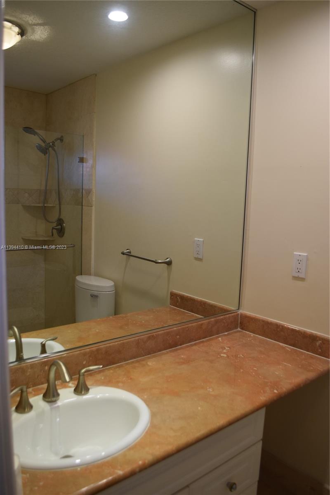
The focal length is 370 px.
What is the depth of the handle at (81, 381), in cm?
128.0
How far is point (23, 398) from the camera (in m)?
1.108
